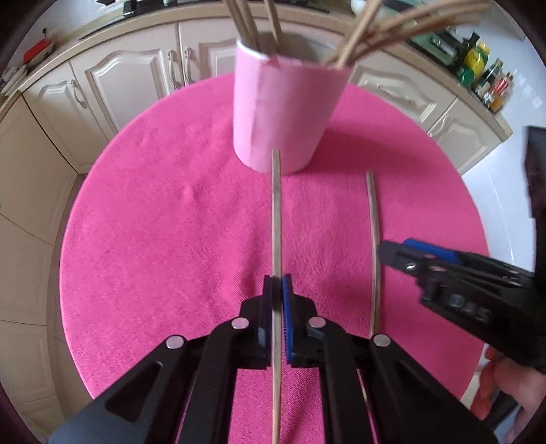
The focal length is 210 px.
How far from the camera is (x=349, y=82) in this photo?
42.2cm

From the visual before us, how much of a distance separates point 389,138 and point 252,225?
21.4 cm

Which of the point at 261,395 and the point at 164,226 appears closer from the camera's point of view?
the point at 261,395

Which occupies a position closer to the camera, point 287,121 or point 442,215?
point 287,121

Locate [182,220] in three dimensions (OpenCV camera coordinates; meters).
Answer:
(-0.070, -0.006, 0.147)

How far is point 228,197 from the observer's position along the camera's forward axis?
15.9 centimetres

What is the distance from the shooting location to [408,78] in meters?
0.364

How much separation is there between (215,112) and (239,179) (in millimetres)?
95

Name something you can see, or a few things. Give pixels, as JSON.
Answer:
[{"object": "chopstick", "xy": [276, 222]}]

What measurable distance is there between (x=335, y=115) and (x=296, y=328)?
0.236 meters

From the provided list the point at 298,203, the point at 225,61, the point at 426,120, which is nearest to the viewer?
the point at 298,203

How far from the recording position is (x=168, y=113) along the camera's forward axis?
0.186m

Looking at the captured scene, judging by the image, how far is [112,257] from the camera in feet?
0.415

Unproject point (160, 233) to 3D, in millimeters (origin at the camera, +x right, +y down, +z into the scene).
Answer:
(-86, 4, 140)

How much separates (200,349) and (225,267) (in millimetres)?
75

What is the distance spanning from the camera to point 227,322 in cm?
7.8

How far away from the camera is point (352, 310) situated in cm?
14.1

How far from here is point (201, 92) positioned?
20.6 centimetres
